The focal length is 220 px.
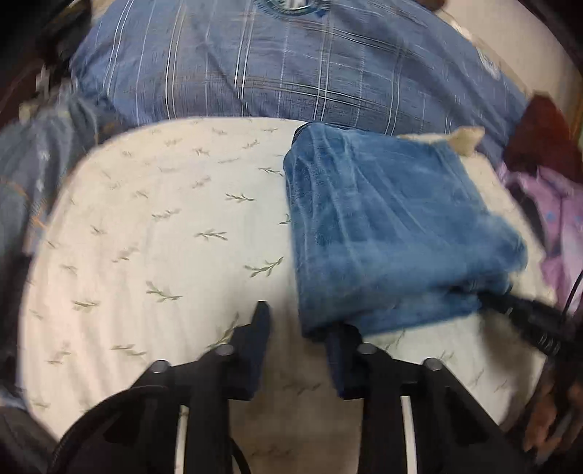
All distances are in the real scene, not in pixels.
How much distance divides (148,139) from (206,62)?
0.240 metres

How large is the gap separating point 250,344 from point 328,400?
0.086 m

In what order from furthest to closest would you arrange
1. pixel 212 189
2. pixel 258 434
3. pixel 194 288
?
pixel 212 189 → pixel 194 288 → pixel 258 434

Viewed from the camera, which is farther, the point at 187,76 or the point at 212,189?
the point at 187,76

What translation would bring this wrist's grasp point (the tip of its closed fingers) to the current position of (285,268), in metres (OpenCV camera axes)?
(-0.005, -0.015, 0.053)

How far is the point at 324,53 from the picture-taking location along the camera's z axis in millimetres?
315

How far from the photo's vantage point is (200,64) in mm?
350

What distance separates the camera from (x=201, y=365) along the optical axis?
71 mm

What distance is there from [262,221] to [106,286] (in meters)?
0.163

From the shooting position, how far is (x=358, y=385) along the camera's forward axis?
2.53 inches

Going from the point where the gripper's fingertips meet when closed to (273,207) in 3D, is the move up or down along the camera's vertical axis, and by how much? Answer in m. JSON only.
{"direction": "up", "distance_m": 0.072}

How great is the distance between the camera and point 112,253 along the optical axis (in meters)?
0.165

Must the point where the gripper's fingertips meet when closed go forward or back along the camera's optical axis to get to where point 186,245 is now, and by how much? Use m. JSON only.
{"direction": "forward", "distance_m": 0.054}

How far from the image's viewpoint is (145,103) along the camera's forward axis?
0.358m

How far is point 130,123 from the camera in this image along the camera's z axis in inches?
14.25

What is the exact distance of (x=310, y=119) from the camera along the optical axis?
36.9 centimetres

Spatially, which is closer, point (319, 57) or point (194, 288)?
point (194, 288)

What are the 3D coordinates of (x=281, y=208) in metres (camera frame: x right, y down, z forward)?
(-0.010, -0.036, 0.227)

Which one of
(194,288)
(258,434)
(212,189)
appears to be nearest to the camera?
(258,434)

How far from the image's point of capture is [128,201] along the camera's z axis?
0.683 ft

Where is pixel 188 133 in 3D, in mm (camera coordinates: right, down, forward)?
(-168, -179, 305)

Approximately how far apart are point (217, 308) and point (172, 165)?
0.686 feet

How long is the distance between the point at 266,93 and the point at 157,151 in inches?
9.22

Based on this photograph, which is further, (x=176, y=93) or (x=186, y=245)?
(x=176, y=93)

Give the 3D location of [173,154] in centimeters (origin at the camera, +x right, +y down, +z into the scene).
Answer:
(-16.8, -12.8, 27.0)

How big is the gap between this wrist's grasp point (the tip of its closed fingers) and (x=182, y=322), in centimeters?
8.4

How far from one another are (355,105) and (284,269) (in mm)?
345
